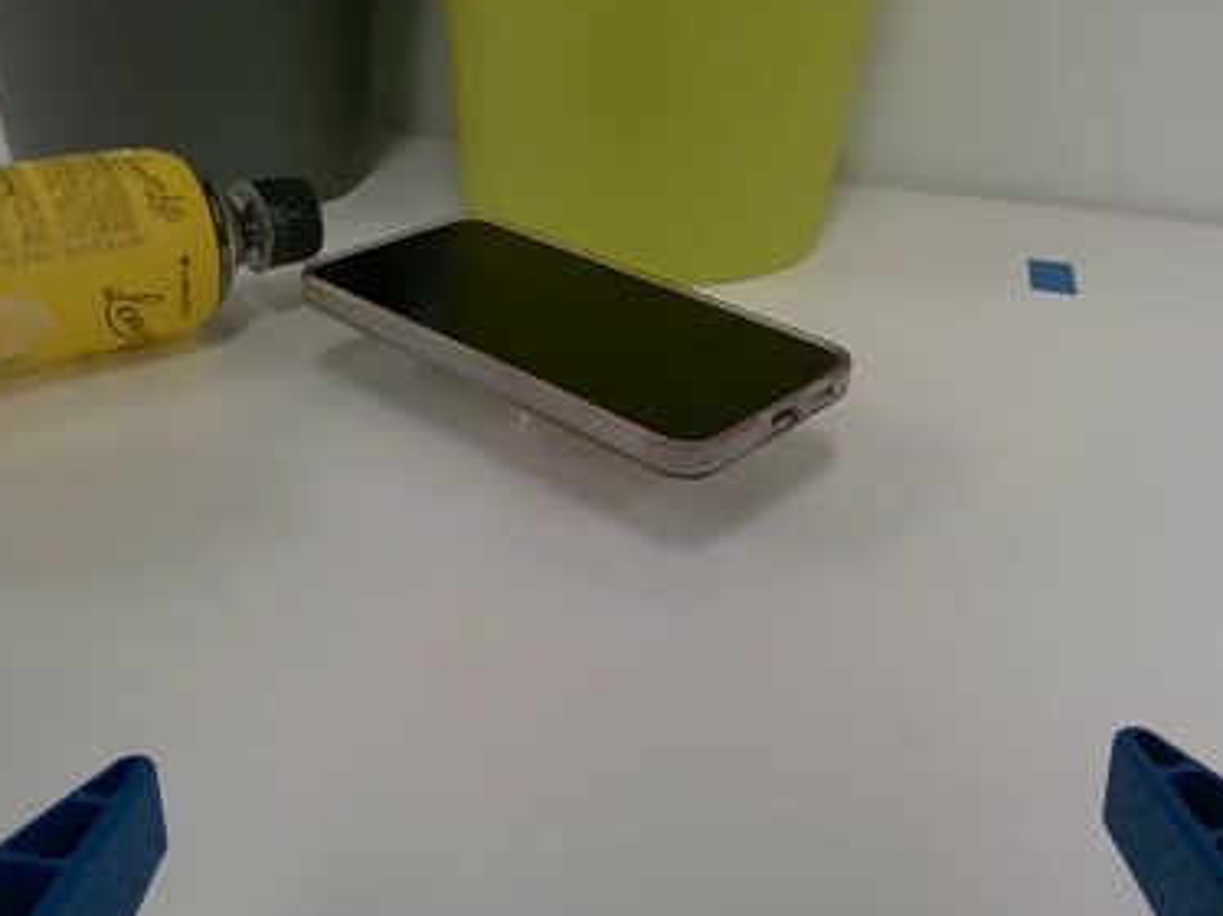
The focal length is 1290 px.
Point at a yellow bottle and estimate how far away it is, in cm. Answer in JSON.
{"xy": [57, 266], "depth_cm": 38.2}
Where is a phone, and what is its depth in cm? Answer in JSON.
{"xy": [580, 338], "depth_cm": 36.8}
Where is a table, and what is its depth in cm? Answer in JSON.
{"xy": [675, 767], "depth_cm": 27.2}
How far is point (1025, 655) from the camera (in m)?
0.313
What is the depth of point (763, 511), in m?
0.364
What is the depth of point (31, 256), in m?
0.378
